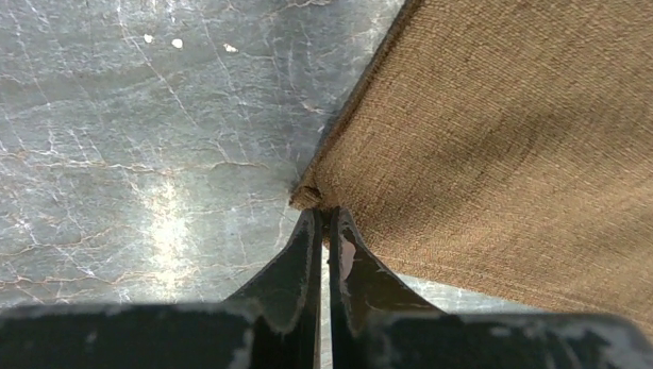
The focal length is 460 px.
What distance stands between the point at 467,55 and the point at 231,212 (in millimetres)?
93

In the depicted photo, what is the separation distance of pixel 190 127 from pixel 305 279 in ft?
0.230

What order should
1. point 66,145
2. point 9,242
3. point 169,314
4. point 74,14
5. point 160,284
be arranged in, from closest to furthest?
point 169,314 < point 74,14 < point 66,145 < point 9,242 < point 160,284

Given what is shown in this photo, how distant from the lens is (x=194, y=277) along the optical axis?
0.184 meters

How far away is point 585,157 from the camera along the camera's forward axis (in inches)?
5.84

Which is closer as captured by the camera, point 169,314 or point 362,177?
point 169,314

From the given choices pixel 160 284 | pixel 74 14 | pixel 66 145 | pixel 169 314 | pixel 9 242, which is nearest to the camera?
pixel 169 314

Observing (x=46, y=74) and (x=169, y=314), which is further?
(x=46, y=74)

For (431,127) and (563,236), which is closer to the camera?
(431,127)

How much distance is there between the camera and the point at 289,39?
122 mm

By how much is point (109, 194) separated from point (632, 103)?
169 mm

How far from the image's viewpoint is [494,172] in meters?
0.150

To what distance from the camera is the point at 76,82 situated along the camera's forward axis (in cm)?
12.6

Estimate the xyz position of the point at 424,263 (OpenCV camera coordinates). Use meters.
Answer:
(0.038, 0.030, 0.178)

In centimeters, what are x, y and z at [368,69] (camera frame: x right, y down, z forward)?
(1.2, -3.3, 12.9)

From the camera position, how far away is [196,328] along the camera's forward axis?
0.033 metres

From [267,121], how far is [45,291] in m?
0.120

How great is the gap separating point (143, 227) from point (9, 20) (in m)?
0.077

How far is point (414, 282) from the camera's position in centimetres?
19.3

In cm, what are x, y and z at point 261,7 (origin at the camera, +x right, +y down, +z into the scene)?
(-1.7, -4.5, 11.6)

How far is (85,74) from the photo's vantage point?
124 mm

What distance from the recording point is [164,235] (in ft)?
0.550

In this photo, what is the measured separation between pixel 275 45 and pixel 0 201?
0.107 meters
